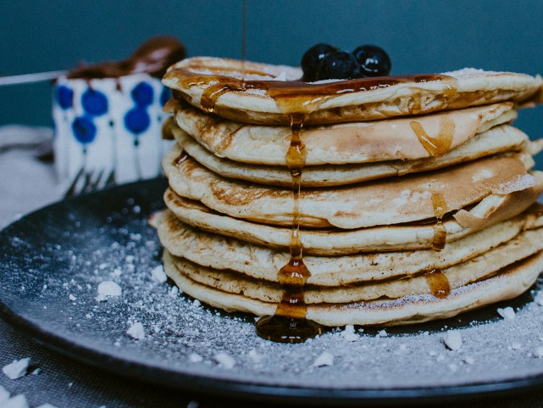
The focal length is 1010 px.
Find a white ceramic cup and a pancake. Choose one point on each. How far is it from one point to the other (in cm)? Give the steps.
White ceramic cup: at (108, 131), depth: about 52.9 cm
Pancake: at (329, 265), depth: about 36.0 cm
Difference in the image plane: about 13.1 cm
Depth difference = 52.9 - 36.0 = 16.9 cm
Straight-line distance = sqrt(difference in the image plane^2 + depth difference^2) = sqrt(13.1^2 + 16.9^2) = 21.4 cm
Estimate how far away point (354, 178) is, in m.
0.359
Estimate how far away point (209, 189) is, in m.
0.377
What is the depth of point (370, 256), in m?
0.363
